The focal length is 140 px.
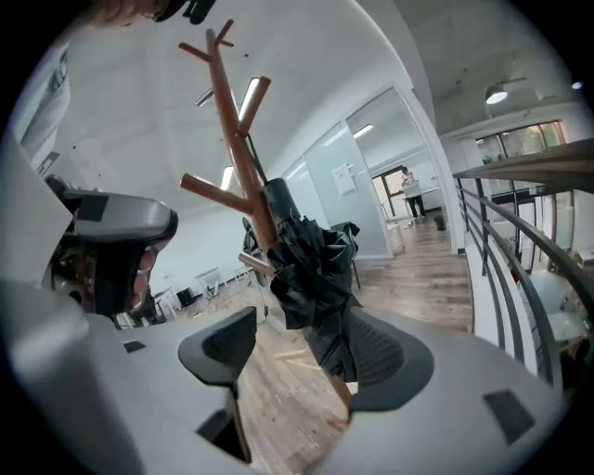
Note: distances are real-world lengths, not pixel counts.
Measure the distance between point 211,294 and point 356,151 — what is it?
5417mm

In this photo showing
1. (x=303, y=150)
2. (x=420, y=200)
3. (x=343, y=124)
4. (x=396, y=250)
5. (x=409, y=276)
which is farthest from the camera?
(x=420, y=200)

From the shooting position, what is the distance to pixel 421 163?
2.913 metres

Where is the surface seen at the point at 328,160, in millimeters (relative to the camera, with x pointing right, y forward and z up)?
(521, 2412, 1496)

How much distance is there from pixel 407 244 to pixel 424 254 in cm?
67.4

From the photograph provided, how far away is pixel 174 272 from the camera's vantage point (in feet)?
12.661

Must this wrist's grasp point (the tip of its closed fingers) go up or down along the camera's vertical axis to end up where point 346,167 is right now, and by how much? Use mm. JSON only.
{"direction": "up", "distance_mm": 1292}

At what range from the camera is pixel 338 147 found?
2153mm

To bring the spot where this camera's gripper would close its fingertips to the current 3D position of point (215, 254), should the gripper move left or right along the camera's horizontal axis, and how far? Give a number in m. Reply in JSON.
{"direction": "left", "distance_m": 3.075}

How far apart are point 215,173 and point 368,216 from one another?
465.1 centimetres

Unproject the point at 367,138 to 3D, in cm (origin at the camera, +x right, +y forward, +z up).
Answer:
(210.5, 362.9, 318.5)

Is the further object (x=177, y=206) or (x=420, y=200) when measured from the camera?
(x=177, y=206)

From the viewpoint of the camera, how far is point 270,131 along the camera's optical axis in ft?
9.445

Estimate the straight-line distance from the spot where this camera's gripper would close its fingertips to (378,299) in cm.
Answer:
167.5

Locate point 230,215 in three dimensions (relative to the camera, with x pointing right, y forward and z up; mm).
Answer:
(-2655, 4969, 897)

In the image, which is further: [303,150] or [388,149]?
[388,149]

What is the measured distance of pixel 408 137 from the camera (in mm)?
2819

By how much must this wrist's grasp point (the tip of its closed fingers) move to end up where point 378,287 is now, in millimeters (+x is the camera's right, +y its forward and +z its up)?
(997, 1498, -558)

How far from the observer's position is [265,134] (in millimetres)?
2912

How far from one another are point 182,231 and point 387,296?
5.916 metres

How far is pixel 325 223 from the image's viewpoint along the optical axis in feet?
10.064

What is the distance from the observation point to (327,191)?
8.919 feet

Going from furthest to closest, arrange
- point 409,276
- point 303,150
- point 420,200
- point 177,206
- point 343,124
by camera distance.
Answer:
point 177,206 > point 420,200 > point 303,150 > point 343,124 > point 409,276

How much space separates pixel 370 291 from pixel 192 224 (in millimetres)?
5584

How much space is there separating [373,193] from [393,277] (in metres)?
1.313

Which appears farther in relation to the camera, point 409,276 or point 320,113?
point 320,113

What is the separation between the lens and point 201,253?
4.403 m
